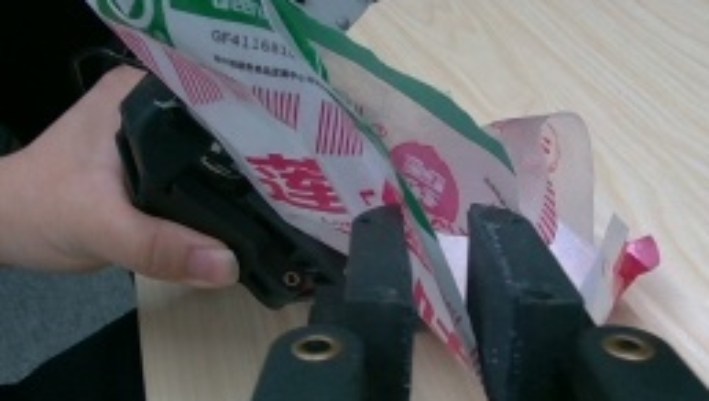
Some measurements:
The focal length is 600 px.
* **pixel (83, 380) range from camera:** 36 cm
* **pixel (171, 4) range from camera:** 13 cm
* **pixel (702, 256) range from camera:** 26 cm
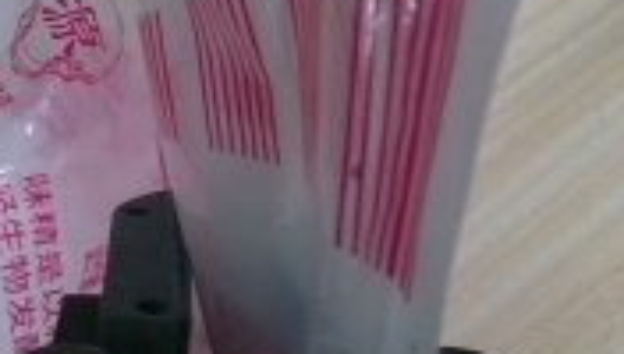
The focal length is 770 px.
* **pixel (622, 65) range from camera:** 15 cm
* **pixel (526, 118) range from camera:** 15 cm
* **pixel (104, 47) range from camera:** 14 cm
